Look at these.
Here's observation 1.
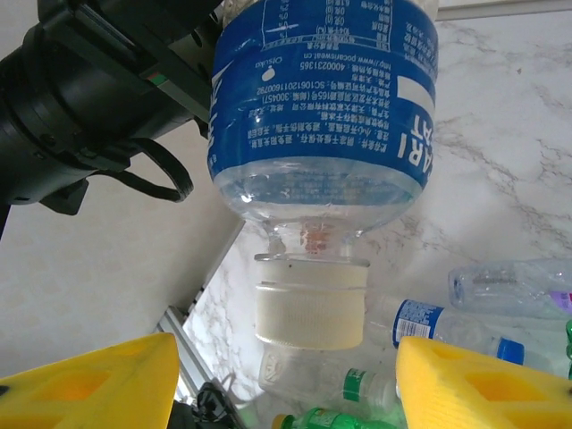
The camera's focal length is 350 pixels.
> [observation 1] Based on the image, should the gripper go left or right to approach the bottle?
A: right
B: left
A
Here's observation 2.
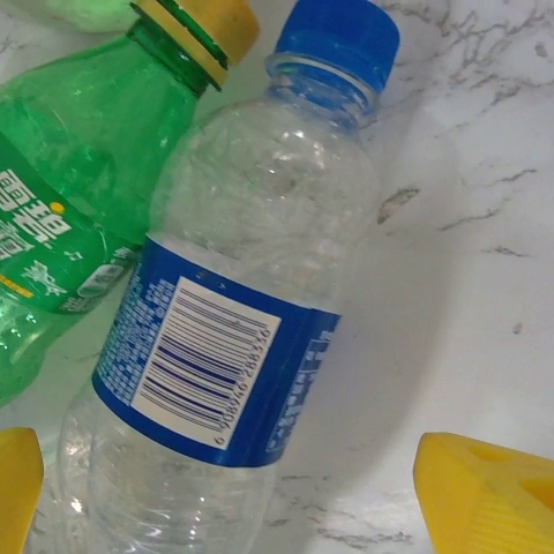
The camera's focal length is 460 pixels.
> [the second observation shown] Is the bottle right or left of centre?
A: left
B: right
A
